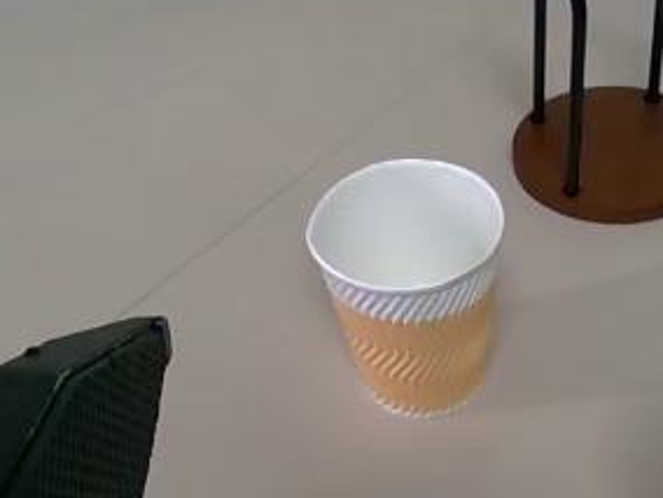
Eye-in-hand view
farther from camera (pixel (x=115, y=457) vs pixel (x=596, y=260)): pixel (x=596, y=260)
depth of pixel (x=528, y=466) (m): 0.354
lens-to-pixel (x=94, y=340) distance (m): 0.089
pixel (x=636, y=480) distance to camera (m): 0.340
pixel (x=75, y=300) depth estimate (m): 0.462
